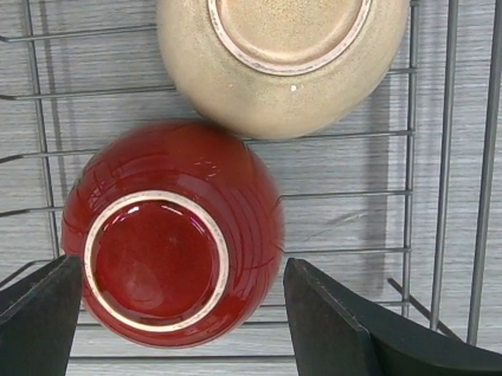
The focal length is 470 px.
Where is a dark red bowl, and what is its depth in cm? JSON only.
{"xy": [173, 234], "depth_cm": 18.2}
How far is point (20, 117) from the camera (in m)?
0.27
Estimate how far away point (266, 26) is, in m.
0.17
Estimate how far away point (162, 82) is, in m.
0.26
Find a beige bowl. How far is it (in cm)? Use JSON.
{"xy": [285, 24], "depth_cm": 16.8}
